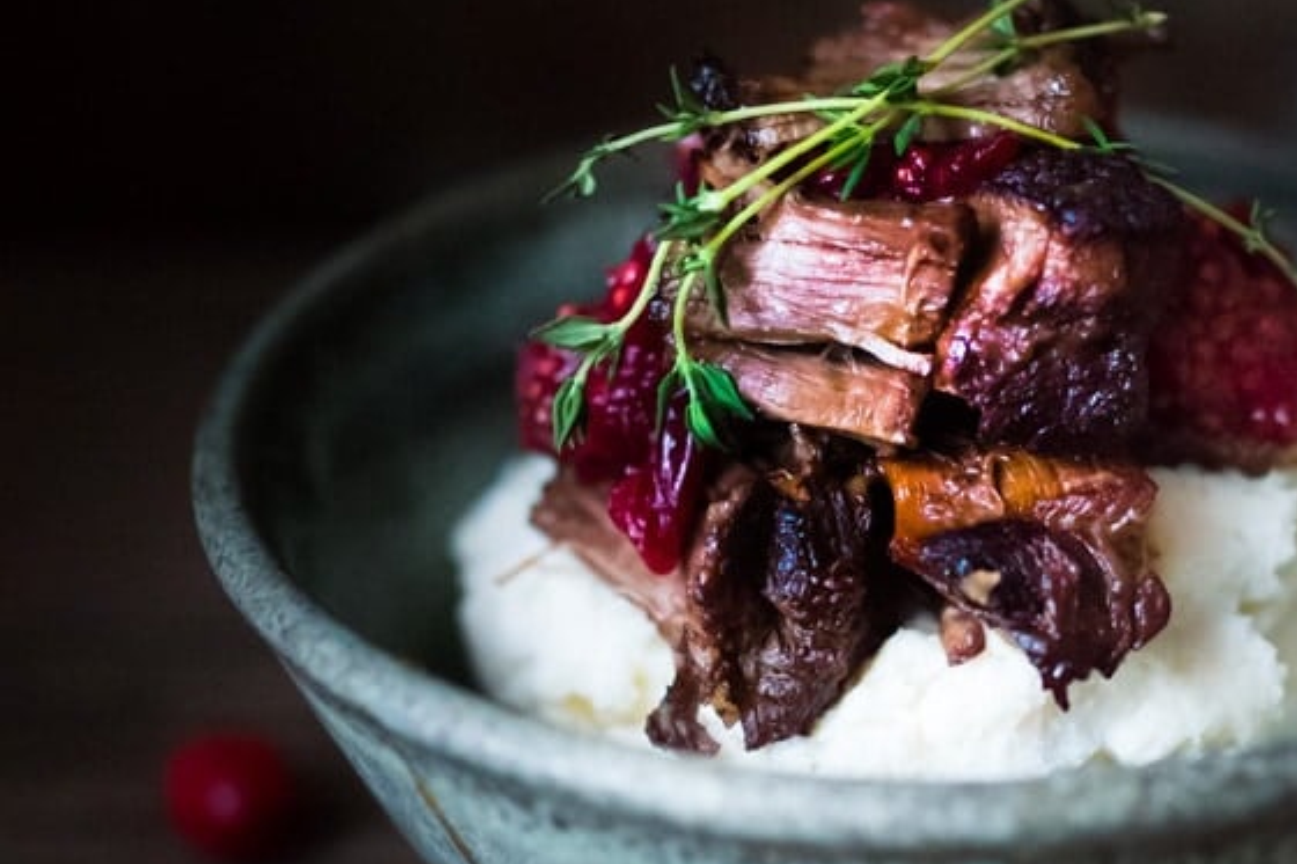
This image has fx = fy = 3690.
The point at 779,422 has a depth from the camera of 36 cm.
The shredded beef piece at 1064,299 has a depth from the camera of 35 cm.
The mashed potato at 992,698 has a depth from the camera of 35 cm.
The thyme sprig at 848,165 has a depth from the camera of 36 cm.
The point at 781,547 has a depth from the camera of 35 cm.
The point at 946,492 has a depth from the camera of 35 cm.
